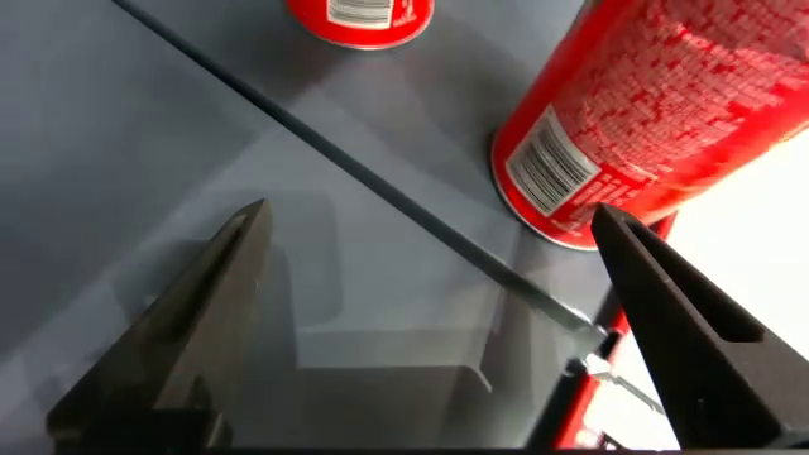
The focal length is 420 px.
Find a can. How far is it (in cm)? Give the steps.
Location: (360, 24)
Edge pixels: (302, 24), (427, 24)
Apparent size = 427 − 302 = 125 px
Actual size ≈ 5.3 cm
Depth = focal length × actual size ÷ apparent size = 420 × 5.3 ÷ 125 = 17.8 cm
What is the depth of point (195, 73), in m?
0.16
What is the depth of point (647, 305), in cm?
9.9
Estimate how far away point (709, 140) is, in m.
0.09
